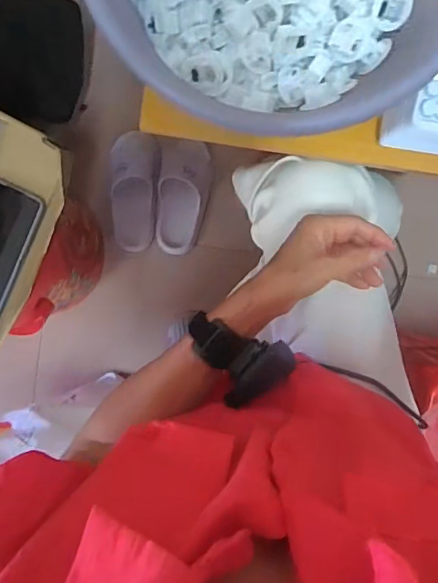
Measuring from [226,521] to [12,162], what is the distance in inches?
19.94

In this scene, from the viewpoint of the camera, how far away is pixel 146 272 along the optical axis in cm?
100.5

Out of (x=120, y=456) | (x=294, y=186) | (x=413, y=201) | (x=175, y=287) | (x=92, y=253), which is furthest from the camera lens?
(x=175, y=287)

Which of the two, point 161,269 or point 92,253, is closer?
point 92,253

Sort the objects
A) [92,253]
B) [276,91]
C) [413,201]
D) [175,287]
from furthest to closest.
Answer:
[175,287], [413,201], [92,253], [276,91]

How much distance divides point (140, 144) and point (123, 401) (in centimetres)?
62.2

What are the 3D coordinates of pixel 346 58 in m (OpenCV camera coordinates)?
(0.106, -0.194, 0.388)

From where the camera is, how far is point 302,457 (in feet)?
1.009

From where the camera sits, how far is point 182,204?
0.895 m

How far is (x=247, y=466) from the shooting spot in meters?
0.262

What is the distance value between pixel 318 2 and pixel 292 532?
38.8cm

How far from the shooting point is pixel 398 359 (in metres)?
0.511

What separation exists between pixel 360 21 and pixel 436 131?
11.1 centimetres

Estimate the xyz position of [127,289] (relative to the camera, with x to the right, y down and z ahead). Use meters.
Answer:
(-0.196, -0.004, 1.000)

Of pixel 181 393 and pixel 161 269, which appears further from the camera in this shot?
pixel 161 269

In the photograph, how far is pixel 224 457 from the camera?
291 millimetres

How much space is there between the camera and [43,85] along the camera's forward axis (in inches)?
29.29

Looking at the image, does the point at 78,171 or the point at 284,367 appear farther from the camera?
the point at 78,171

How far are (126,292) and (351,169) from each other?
646mm

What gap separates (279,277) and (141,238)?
577 mm

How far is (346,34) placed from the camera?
1.255ft

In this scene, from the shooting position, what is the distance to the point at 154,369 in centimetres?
40.1

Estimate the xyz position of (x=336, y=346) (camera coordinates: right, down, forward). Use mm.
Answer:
(122, 57, 485)
